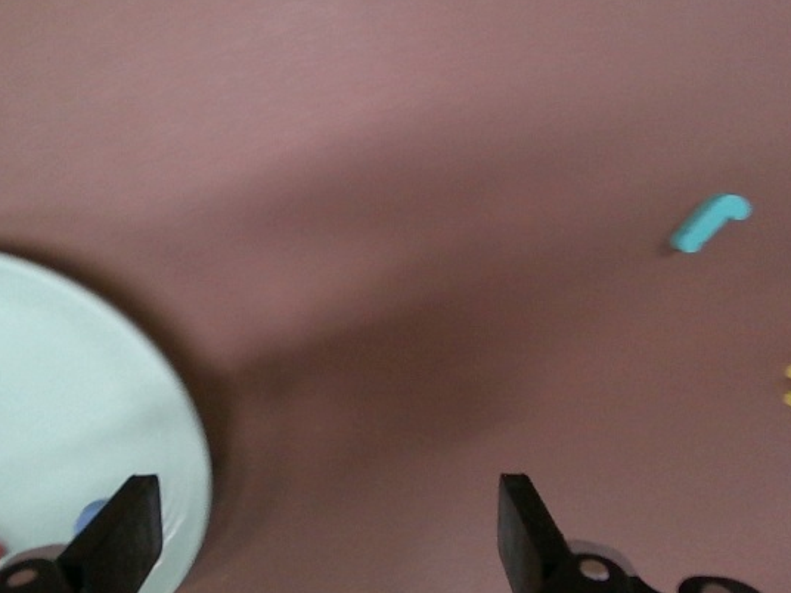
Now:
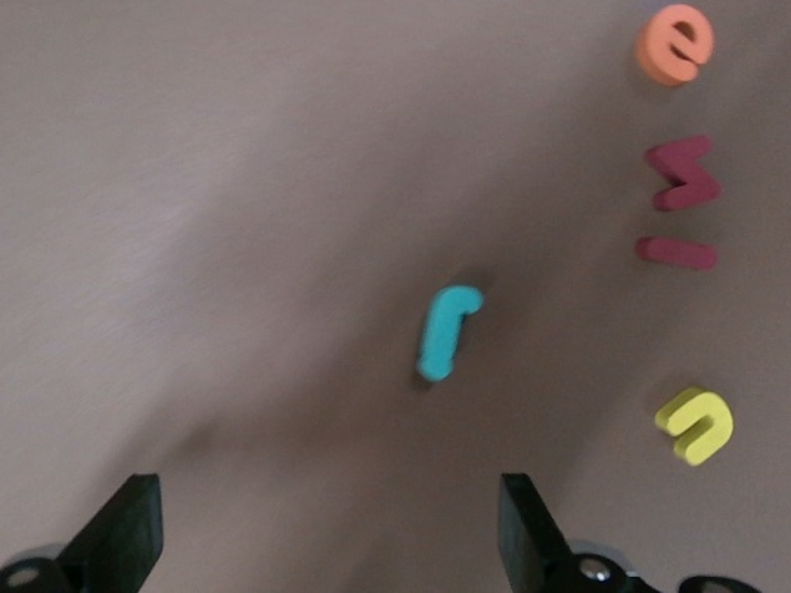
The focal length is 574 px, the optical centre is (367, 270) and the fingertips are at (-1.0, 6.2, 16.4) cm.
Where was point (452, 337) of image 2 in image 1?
[712, 228]
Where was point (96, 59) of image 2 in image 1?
out of view
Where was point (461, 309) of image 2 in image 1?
[730, 213]
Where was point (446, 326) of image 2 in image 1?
[712, 219]
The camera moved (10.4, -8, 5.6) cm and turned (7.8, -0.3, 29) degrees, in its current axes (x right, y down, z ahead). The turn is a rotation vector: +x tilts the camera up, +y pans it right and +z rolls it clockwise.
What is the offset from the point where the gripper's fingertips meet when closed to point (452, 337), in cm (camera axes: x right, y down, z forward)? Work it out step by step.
Match in image 1: (712, 228)
Lens distortion: small
With the camera's turn undone = (712, 228) rotated by (-7.8, 0.3, -29) degrees = (665, 143)
Disparity in x = 665 - 452 = 213 px
Pixels from centre = 665 - 367 = 298 px
Depth = (focal length · move right - pixels from centre · move ahead) / disparity = (574 · 10.4 - 298 · 5.6) / 213 = (5969.6 - 1668.8) / 213 = 4300.8 / 213 = 20.2 cm
Right of the camera = (x - centre x) · depth / focal length = (452 - 367) · 20.2 / 574 = 3.0 cm
Down from the camera = (y - centre y) · depth / focal length = (337 - 270) · 20.2 / 574 = 2.4 cm
From the fingertips = (right, down, depth) - fingertips = (3.0, 2.4, 20.2) - (-1.0, 6.2, 16.4) = (4.0, -3.8, 3.8) cm
Would the fingertips close on that exact spot? no
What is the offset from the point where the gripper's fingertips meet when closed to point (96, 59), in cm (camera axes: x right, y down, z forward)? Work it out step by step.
Match in image 1: out of view, so can't triangulate
Estimated depth ≈ 18.2 cm
Right of the camera ≈ -8.7 cm
Down from the camera ≈ -6.8 cm
From the fingertips = (right, down, depth) - fingertips = (-8.7, -6.8, 18.2) - (-1.0, 6.2, 16.4) = (-7.7, -13.0, 1.8) cm
Would the fingertips close on that exact spot? no
